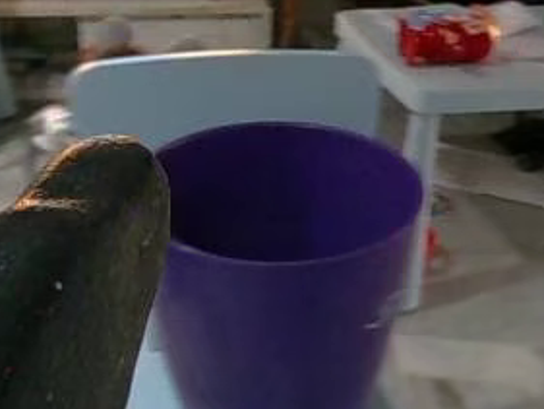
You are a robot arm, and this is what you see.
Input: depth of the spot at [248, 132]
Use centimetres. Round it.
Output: ~84 cm
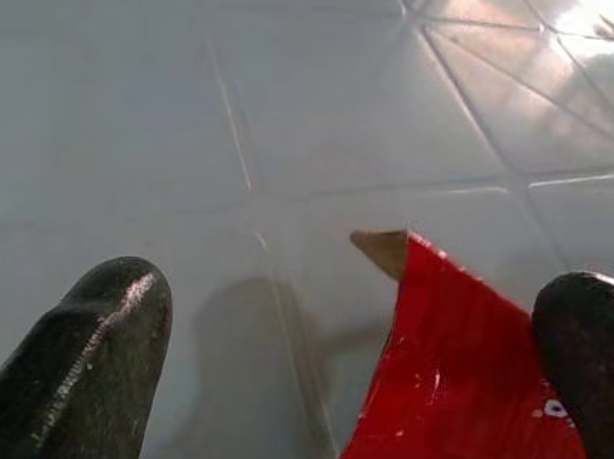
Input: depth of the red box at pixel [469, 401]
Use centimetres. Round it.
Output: ~11 cm
